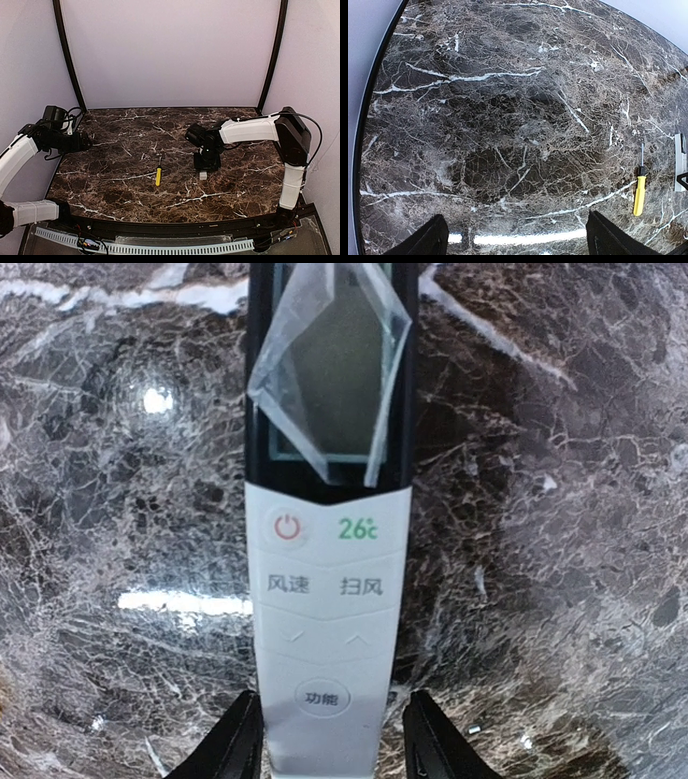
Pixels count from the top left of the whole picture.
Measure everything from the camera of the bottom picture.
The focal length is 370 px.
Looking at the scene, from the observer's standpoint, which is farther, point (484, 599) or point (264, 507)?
point (484, 599)

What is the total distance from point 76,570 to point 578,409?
15.1cm

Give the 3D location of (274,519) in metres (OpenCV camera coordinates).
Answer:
(-0.010, 0.000, 0.061)

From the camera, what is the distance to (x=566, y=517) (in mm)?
86

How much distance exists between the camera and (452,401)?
0.259 ft

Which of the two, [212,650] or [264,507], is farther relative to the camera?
[212,650]

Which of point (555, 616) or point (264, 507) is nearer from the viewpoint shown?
point (264, 507)

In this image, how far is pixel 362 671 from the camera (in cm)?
6.9

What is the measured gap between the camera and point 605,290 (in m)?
0.067

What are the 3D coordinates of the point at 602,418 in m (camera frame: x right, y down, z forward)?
(0.071, -0.028, 0.077)

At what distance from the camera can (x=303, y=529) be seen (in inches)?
2.41

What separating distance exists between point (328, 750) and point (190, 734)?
0.221 ft

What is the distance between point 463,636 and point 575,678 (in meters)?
0.053

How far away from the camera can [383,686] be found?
7.0 centimetres

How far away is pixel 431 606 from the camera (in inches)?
3.70

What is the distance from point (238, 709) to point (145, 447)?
0.069 metres

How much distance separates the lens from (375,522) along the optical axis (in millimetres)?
60
